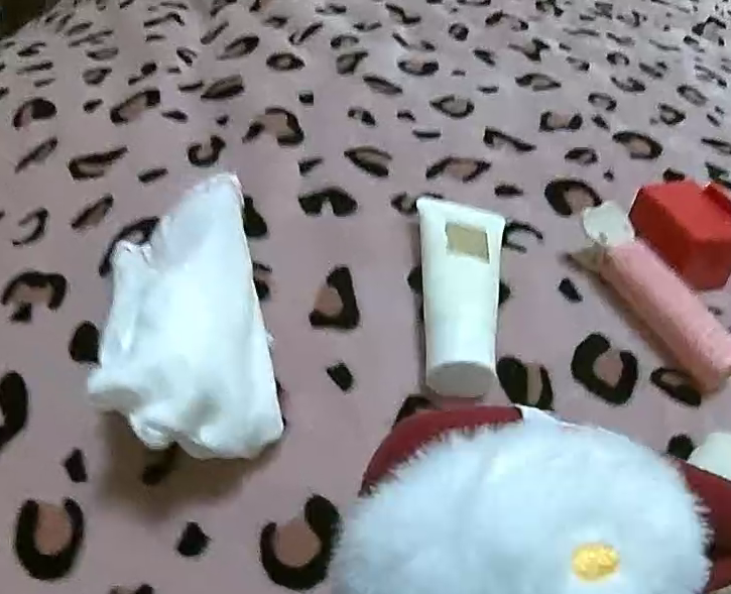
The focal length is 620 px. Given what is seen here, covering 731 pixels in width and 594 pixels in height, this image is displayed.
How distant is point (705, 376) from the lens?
0.24 m

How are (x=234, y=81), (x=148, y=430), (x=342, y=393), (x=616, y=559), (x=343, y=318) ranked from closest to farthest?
(x=616, y=559), (x=148, y=430), (x=342, y=393), (x=343, y=318), (x=234, y=81)

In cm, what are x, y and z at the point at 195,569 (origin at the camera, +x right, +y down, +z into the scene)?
(-6.5, 9.3, 20.2)

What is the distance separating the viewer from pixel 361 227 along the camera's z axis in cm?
31.0

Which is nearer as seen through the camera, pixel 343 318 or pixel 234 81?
pixel 343 318

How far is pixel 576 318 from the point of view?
0.28 meters

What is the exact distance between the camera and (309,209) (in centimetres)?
31.9

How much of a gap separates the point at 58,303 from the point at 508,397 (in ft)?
0.71

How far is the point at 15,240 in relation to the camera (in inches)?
11.95

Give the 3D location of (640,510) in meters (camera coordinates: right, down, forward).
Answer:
(0.036, 0.028, 0.073)

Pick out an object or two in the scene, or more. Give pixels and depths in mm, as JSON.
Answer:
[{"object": "leopard-print bed", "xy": [20, 556], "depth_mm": 199}, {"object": "red box", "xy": [693, 233], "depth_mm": 273}, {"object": "white plush toy", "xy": [514, 586], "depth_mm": 65}, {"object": "white tube", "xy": [461, 299], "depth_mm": 257}, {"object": "pink tube", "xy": [671, 309], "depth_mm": 256}, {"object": "white cloth", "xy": [192, 344], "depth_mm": 203}]

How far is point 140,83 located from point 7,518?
31.1 cm

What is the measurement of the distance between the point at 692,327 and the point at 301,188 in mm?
208

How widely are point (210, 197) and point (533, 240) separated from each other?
0.16 meters

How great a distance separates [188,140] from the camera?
14.21 inches

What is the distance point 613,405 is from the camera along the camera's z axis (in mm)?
245

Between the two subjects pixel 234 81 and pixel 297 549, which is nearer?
pixel 297 549

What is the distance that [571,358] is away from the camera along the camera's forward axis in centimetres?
26.2
